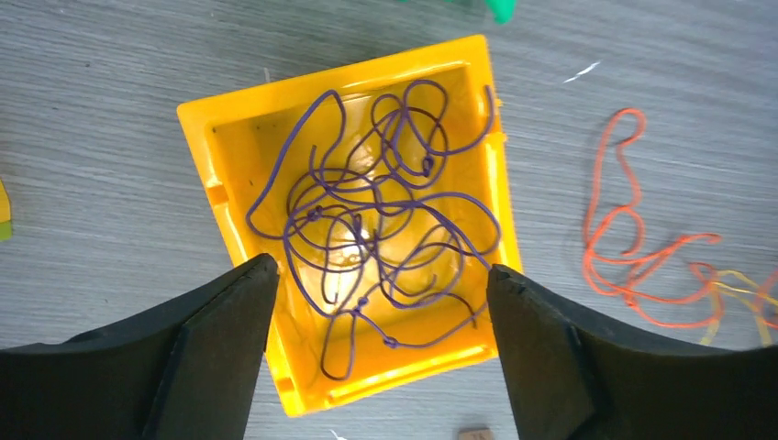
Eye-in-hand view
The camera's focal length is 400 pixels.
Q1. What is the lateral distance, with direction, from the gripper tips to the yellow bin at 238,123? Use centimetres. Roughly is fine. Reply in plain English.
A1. I need to move sideways to line up with the yellow bin at 238,123, and the move is 5 cm to the left.

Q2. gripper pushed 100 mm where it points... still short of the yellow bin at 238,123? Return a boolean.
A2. false

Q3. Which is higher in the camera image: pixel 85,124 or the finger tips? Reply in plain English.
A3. In the camera image, pixel 85,124 appears higher than the finger tips.

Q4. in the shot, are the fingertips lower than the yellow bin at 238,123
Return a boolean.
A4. True.

